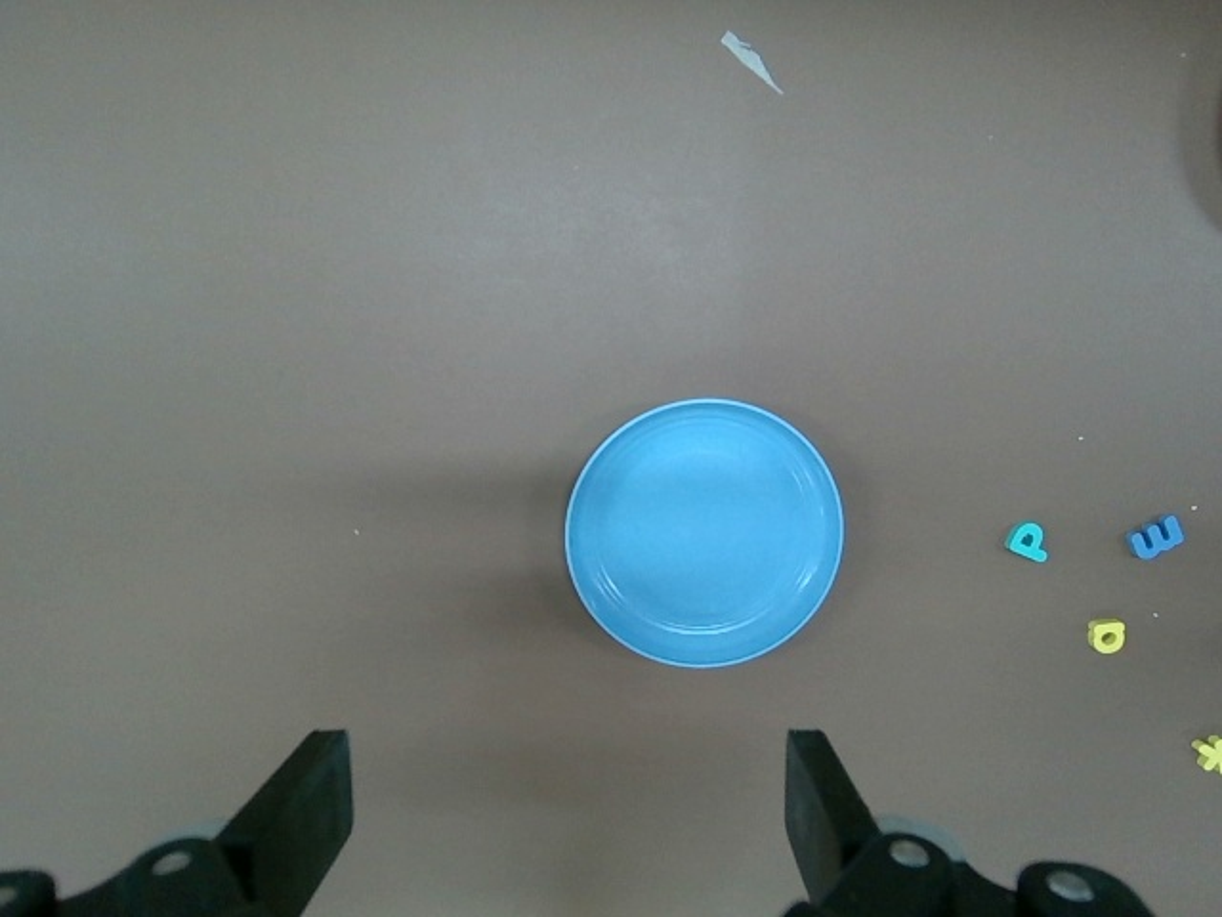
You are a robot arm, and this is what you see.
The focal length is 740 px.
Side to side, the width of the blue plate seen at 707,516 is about 19.6 cm.
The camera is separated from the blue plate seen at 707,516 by 53.8 cm.
